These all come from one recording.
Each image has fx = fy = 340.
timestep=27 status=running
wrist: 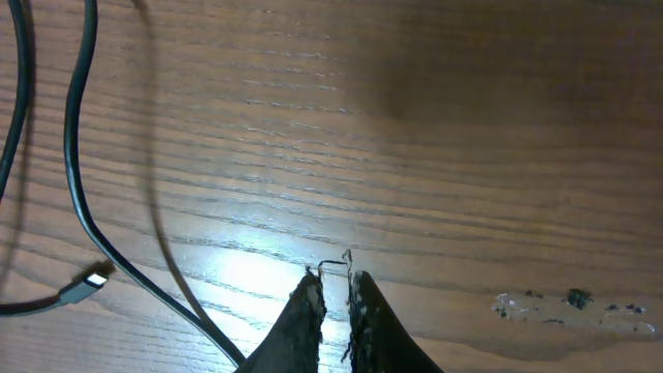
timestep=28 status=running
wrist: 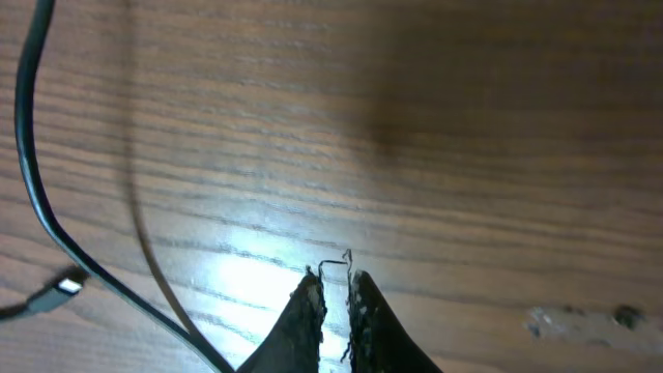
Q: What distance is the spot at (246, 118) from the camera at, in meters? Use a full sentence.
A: The spot at (246, 118) sits 0.142 metres from the camera.
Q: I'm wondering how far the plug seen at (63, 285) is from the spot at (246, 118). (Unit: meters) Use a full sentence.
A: The 3D distance between the spot at (246, 118) and the plug seen at (63, 285) comes to 0.124 metres.
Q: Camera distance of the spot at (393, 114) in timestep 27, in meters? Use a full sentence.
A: The estimated depth of the spot at (393, 114) in timestep 27 from the camera is 0.161 metres.
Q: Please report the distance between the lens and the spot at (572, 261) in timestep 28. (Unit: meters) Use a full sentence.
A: The spot at (572, 261) in timestep 28 has a depth from the camera of 0.143 metres.
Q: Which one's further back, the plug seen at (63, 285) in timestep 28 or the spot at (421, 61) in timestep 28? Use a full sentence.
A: Of the two, the plug seen at (63, 285) in timestep 28 and the spot at (421, 61) in timestep 28, the farther is the plug seen at (63, 285) in timestep 28.
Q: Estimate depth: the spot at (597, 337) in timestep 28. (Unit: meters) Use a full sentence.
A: The distance from the camera to the spot at (597, 337) in timestep 28 is 0.149 metres.
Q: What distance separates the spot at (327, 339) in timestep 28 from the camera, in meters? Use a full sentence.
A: The spot at (327, 339) in timestep 28 has a depth from the camera of 0.160 metres.
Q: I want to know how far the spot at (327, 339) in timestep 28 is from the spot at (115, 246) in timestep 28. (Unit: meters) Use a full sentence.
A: The spot at (115, 246) in timestep 28 lies at a distance from the spot at (327, 339) in timestep 28 of about 0.111 metres.
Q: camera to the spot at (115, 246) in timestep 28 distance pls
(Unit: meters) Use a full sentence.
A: The picture puts the spot at (115, 246) in timestep 28 at a depth of 0.159 metres.
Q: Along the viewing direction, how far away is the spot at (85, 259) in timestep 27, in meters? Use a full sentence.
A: As far as I can tell, the spot at (85, 259) in timestep 27 is 0.185 metres from the camera.
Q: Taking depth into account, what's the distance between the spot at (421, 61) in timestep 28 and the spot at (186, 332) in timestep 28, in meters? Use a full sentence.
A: The vector from the spot at (421, 61) in timestep 28 to the spot at (186, 332) in timestep 28 has a length of 0.165 metres.
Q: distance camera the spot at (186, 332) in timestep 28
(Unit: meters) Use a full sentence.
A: Along the camera's viewing axis, the spot at (186, 332) in timestep 28 is 0.164 metres out.
